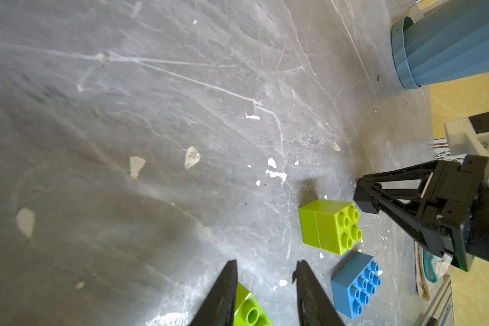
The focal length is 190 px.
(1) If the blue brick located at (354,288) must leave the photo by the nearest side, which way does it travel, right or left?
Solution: Right
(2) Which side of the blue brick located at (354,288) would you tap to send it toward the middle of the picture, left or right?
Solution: Right
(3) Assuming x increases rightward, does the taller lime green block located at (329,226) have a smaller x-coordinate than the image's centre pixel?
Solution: No
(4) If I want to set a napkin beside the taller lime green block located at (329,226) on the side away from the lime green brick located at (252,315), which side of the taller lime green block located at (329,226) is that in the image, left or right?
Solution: Right
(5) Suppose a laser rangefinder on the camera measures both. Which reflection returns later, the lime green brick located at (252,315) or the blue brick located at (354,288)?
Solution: The blue brick
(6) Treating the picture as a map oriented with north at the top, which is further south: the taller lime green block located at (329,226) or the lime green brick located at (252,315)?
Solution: The lime green brick
